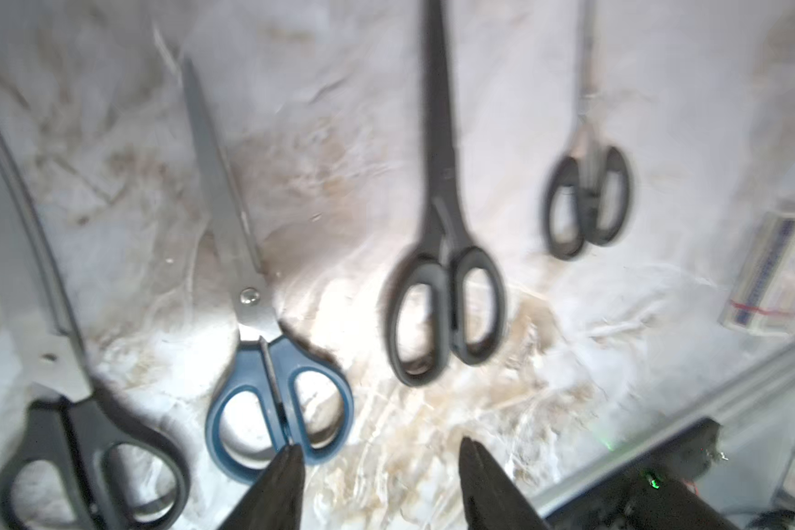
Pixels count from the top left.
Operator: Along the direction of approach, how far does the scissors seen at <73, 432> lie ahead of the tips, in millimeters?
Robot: 19 millimeters.
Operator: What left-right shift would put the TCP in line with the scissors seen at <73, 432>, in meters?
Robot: Left: 0.120 meters.
